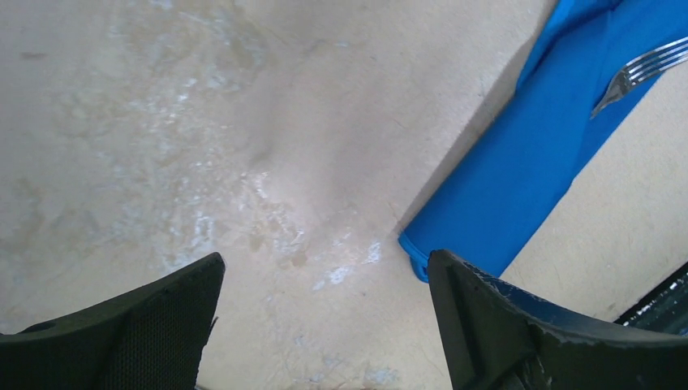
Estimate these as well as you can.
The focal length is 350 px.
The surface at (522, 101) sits 23.9 centimeters from the camera.
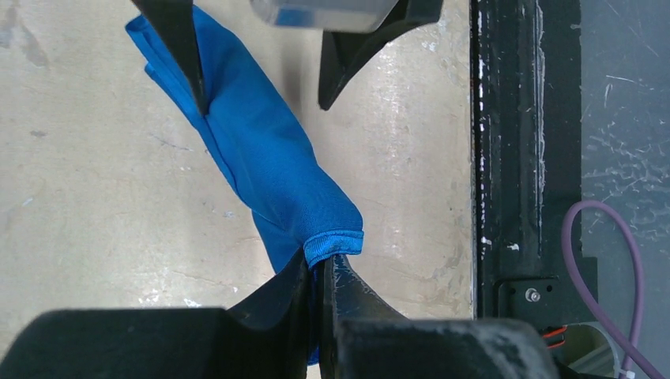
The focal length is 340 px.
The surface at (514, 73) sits 33.3 centimeters from the camera.
